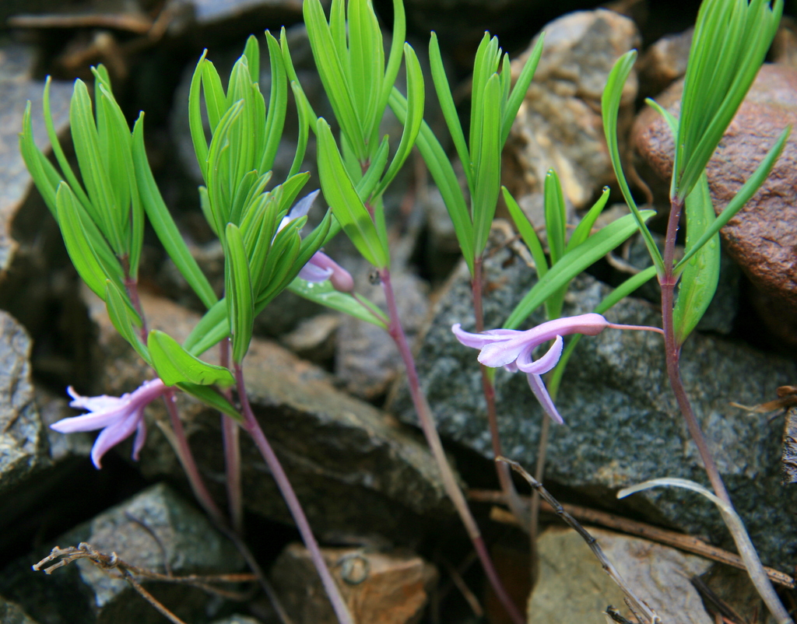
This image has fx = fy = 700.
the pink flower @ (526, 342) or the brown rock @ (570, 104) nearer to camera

The pink flower.

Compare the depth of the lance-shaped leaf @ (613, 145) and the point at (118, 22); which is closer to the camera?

The lance-shaped leaf @ (613, 145).

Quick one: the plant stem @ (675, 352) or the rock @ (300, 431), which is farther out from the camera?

The rock.

